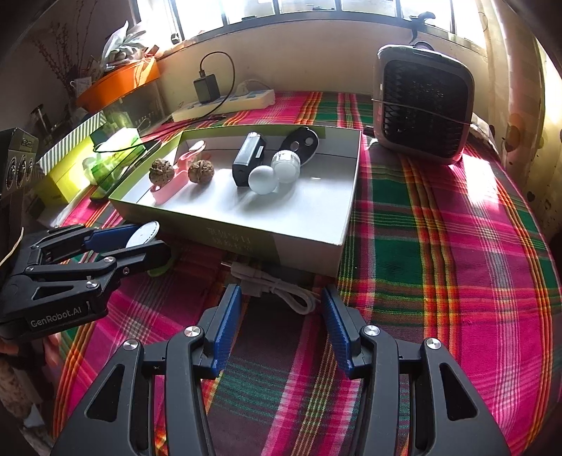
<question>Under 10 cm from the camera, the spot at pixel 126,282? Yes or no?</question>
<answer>No.</answer>
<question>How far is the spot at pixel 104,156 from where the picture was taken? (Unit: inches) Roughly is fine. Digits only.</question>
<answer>12</answer>
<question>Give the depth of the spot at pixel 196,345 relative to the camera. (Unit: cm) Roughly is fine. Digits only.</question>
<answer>7</answer>
